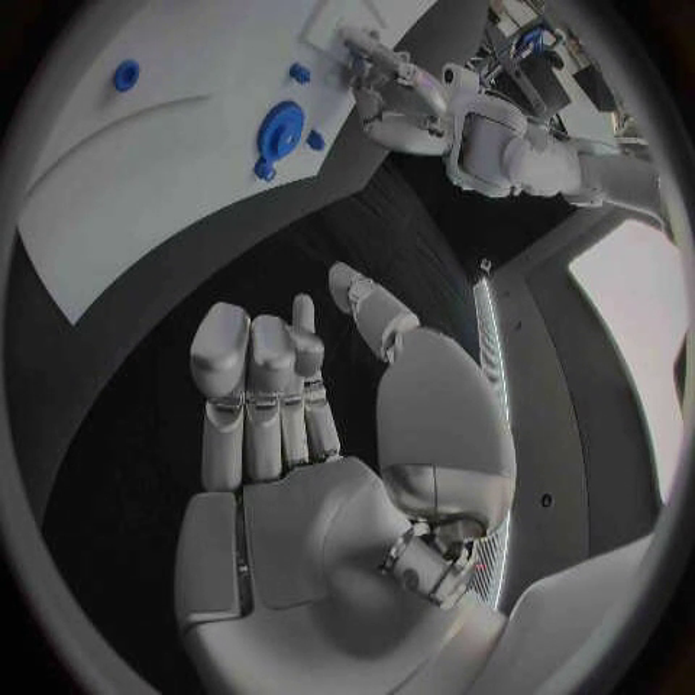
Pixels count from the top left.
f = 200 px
From the look of it, pixel x=495, y=314 is 1959 millimetres from the camera.
The distance separating pixel x=485, y=210 and pixel x=201, y=190 is roughly 2981 millimetres.
Looking through the camera, pixel x=377, y=255 is about 1069 millimetres away.
The camera depth at pixel x=485, y=210 is 1900 millimetres.
The z-distance from the camera to pixel x=327, y=186 is 430 millimetres.
The camera depth at pixel x=452, y=323 is 1522 millimetres.
As for pixel x=201, y=190 and pixel x=364, y=243, the farther away is pixel x=364, y=243.
